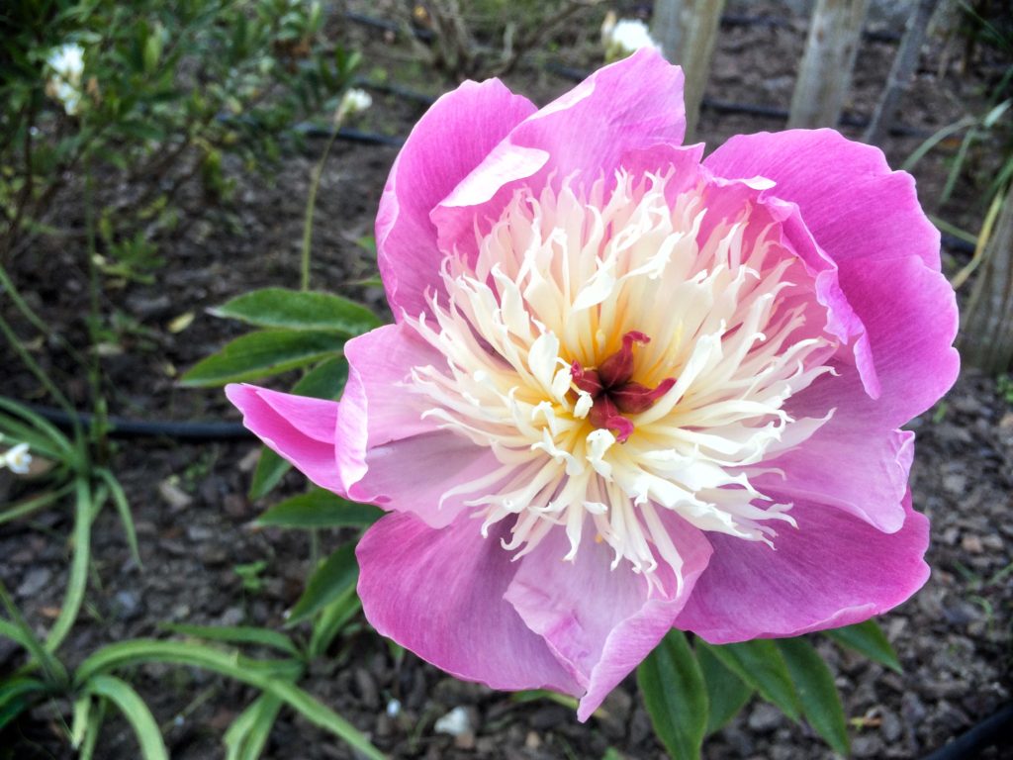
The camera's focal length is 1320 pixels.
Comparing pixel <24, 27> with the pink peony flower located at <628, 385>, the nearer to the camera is the pink peony flower located at <628, 385>.
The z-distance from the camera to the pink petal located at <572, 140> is 34.9 centimetres.
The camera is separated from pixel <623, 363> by 36.4 centimetres.
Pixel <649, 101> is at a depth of 34.7 centimetres.
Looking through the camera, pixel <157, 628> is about 53.2 centimetres away.
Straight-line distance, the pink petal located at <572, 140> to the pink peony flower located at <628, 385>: 6.9 centimetres.
